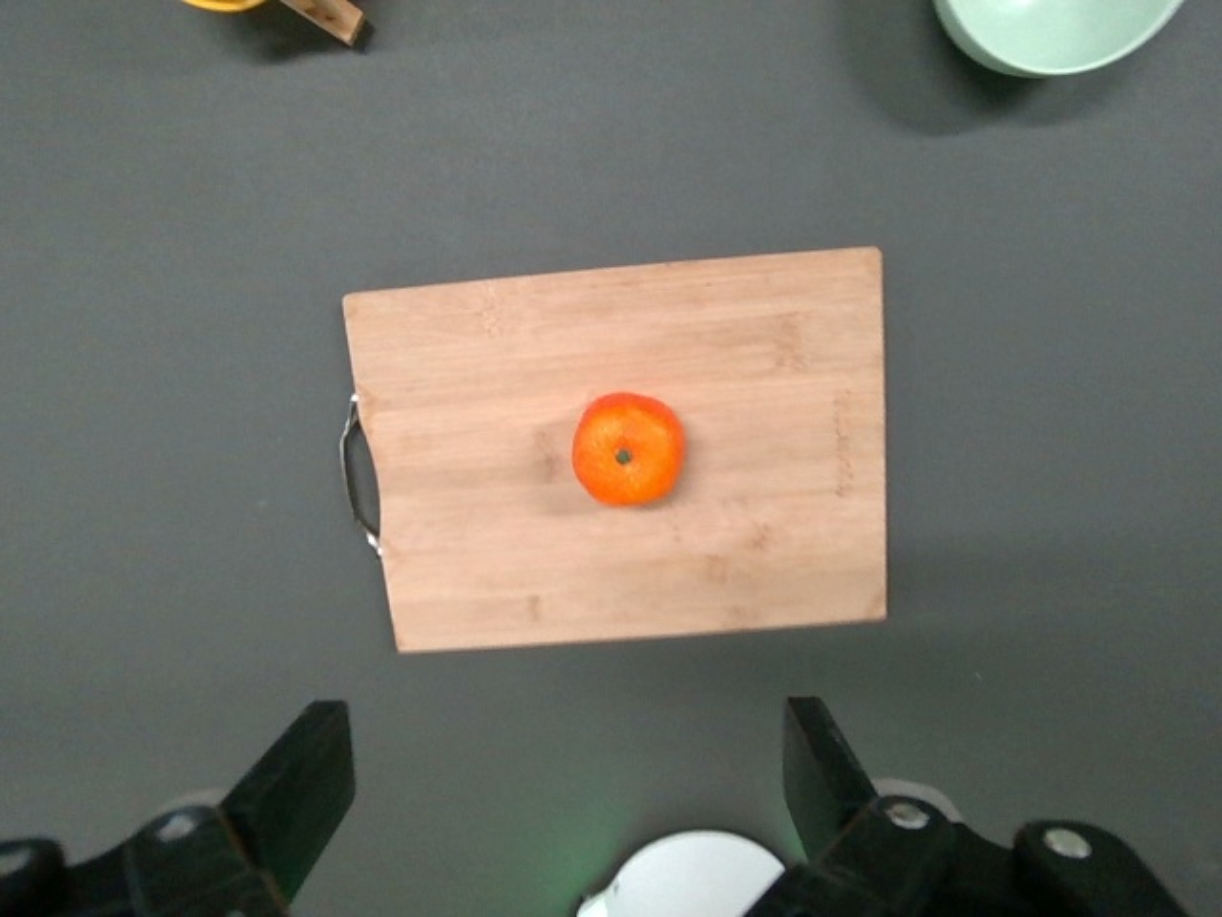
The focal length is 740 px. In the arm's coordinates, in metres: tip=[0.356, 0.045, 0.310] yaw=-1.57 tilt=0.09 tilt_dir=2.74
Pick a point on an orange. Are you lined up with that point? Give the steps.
Orange: pixel (629, 449)
Spot straight below the gripper: (615, 497)
Error right in the image ≈ 0.009 m
Error up in the image ≈ 0.027 m
Image right, in the arm's axes = (cos(yaw), sin(yaw)) = (cos(-1.57), sin(-1.57)) = (0.001, -1.000)
Image up, in the arm's axes = (-sin(yaw), cos(yaw)) = (1.000, 0.001)
Move = error right × image right + error up × image up = 0.009 × (0.001, -1.000) + 0.027 × (1.000, 0.001) = (0.027, -0.009) m
New position = tip + move = (0.356, 0.045) + (0.027, -0.009) = (0.383, 0.036) m
Length of the move = √(0.027² + (-0.009)²) = 0.028 m
Lined up (within 0.02 m)? 0.028 ≥ 0.02, so no
